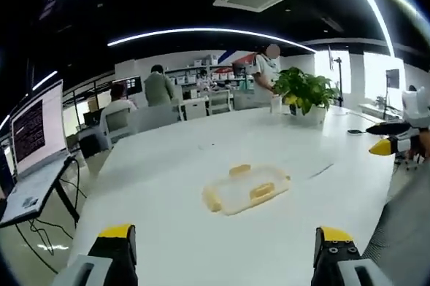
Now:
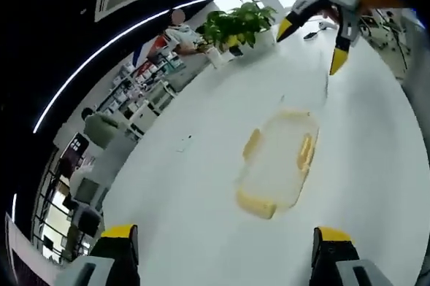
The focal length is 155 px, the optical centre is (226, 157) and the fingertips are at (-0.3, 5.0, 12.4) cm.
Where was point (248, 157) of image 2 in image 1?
[232, 176]
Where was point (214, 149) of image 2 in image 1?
[219, 160]
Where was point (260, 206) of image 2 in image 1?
[212, 202]
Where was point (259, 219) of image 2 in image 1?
[206, 208]
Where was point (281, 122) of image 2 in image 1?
[267, 171]
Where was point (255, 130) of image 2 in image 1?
[247, 164]
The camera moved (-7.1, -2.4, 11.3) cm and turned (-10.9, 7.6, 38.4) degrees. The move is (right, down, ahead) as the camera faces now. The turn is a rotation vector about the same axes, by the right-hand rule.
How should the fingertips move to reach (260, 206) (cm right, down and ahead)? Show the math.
In image 1: (212, 202)
Lens distortion: small
Without the rotation = (212, 202) rotated by (10.9, -7.6, -38.4) degrees = (214, 179)
Disparity in x = 214 − 260 = -46 px
Pixels from centre = 214 − 226 = -12 px
Depth = (focal length × move right − pixels from centre × move ahead) ÷ disparity = (155 × (-7.1) − (-12) × 11.3) ÷ (-46) = (-1100.5 − (-135.6)) ÷ (-46) = -964.9 ÷ (-46) = 21.0 cm
Right of the camera ≈ 4.8 cm
Down from the camera ≈ 7.1 cm
Offset = (right, down, depth) − fingertips = (4.8, 7.1, 21.0) − (-0.3, 5.0, 12.4) = (5.1, 2.1, 8.6) cm
If I closed now, would that point be between the fingertips? no
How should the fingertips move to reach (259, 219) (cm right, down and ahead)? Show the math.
In image 1: (206, 208)
Lens distortion: small
Without the rotation = (206, 208) rotated by (10.9, -7.6, -38.4) degrees = (213, 187)
Disparity in x = 213 − 259 = -46 px
Pixels from centre = 213 − 226 = -13 px
Depth = (focal length × move right − pixels from centre × move ahead) ÷ disparity = (155 × (-7.1) − (-13) × 11.3) ÷ (-46) = (-1100.5 − (-146.9)) ÷ (-46) = -953.6 ÷ (-46) = 20.7 cm
Right of the camera ≈ 4.8 cm
Down from the camera ≈ 9.0 cm
Offset = (right, down, depth) − fingertips = (4.8, 9.0, 20.7) − (-0.3, 5.0, 12.4) = (5.1, 4.0, 8.3) cm
If I closed now, would that point be between the fingertips? no
